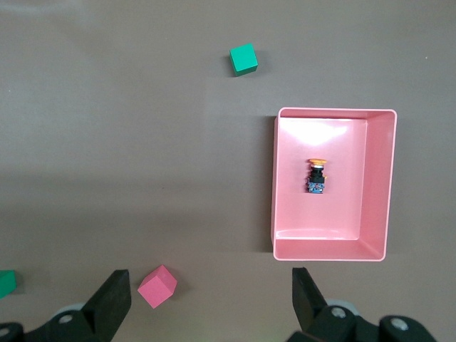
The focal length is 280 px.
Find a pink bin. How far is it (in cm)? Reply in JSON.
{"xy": [339, 224], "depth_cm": 68.1}
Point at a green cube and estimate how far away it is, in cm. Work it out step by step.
Location: (243, 56)
Edge pixels: (240, 46), (247, 72)
Size in the image = sqrt((247 - 240)^2 + (72 - 46)^2) = 27 px
Physical size: about 5.6 cm
Depth = focal length * physical size / size in the image = 280 * 5.6 / 27 = 58.1 cm
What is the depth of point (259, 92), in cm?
64.6
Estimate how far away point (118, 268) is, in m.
0.697
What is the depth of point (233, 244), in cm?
68.8
